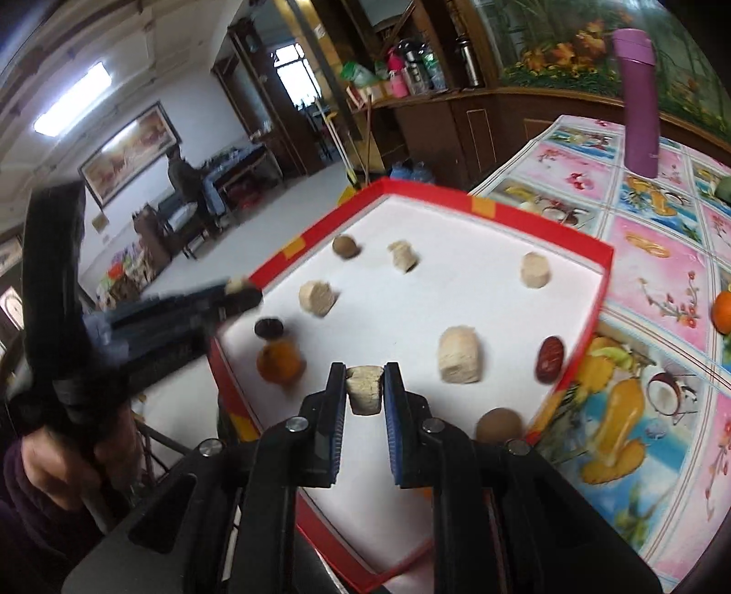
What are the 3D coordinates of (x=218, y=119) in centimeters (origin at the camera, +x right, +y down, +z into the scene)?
(-243.0, -307.1, 356.5)

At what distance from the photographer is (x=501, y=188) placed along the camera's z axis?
279 millimetres

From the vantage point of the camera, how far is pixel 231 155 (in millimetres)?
3289

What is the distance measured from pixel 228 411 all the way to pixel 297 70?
563.3 cm

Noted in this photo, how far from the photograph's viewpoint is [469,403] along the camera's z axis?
0.477 ft

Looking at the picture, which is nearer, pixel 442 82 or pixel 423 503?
pixel 423 503

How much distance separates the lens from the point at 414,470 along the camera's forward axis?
62mm

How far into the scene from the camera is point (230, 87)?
10.626ft

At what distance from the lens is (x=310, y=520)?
11.6 cm

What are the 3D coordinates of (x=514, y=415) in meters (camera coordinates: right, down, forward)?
(0.076, 0.057, 0.118)

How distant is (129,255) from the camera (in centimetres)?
327.9

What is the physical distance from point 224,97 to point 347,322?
529.9 cm

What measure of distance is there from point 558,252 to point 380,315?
0.158 m

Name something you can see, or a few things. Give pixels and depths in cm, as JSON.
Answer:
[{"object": "red-rimmed tray", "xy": [603, 274], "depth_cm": 15.6}]

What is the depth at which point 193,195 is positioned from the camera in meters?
2.772

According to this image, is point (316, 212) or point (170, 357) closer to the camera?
point (170, 357)

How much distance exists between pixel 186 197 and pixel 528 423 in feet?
11.920

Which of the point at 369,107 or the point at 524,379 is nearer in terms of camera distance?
the point at 524,379
